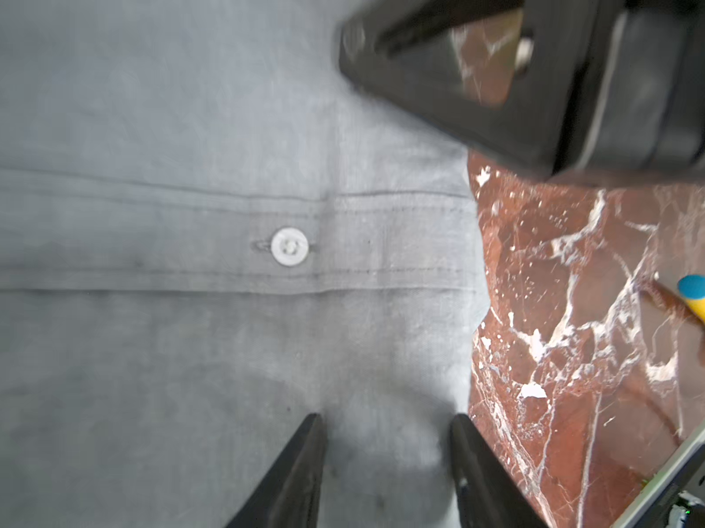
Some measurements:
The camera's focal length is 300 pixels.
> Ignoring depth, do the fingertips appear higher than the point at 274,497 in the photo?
yes
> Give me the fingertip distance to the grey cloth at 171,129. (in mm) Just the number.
114
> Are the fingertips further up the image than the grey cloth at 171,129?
no
